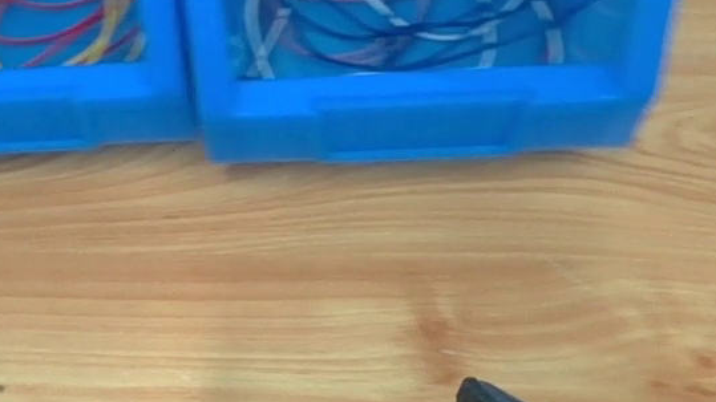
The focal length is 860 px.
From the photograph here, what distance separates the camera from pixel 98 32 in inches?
14.97

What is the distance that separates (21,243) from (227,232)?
8.5cm

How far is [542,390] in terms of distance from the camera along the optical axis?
0.312 m

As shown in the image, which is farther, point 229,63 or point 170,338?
point 170,338

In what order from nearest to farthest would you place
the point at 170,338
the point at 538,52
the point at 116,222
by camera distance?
the point at 170,338 → the point at 116,222 → the point at 538,52

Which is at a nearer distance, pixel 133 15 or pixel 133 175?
pixel 133 175

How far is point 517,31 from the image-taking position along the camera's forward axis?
0.379 m

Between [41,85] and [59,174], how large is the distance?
5.7 cm

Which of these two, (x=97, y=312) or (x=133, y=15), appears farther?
(x=133, y=15)

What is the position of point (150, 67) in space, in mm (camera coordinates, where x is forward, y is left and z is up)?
(300, 73, 47)

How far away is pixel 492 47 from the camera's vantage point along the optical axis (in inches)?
14.82

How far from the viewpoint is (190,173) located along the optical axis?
35.2 centimetres

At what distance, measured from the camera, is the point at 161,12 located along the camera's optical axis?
0.945 feet

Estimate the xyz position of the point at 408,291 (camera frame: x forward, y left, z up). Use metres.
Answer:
(0.330, -0.018, -0.034)

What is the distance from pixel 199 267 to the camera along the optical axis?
0.332 metres

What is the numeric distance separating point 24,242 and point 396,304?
0.151 m

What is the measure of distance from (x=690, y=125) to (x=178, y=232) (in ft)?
0.671

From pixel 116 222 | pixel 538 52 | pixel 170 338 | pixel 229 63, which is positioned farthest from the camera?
pixel 538 52

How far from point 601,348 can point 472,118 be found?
0.094 metres

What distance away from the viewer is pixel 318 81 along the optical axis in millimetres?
303

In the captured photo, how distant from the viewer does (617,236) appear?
1.122ft

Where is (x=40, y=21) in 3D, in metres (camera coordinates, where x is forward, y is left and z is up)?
(0.387, 0.146, 0.082)

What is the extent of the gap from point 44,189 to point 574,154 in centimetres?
21.4
